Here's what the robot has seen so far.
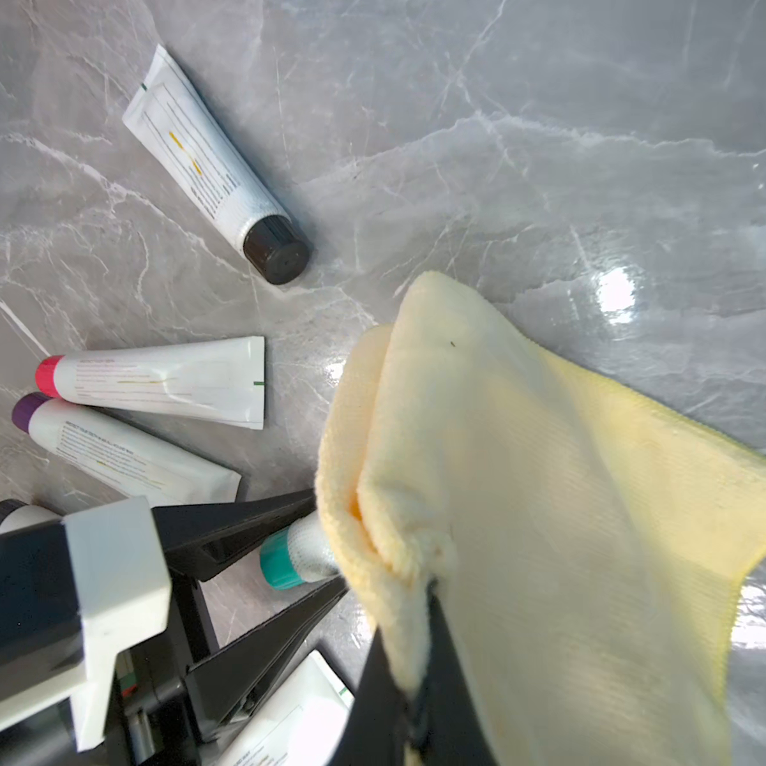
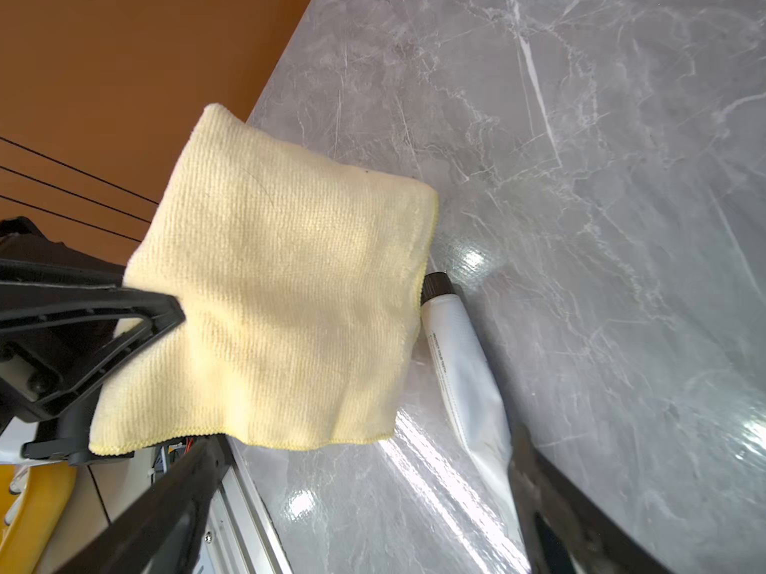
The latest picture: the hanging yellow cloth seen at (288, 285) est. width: 0.154 meters
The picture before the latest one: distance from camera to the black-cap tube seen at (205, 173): 0.226 meters
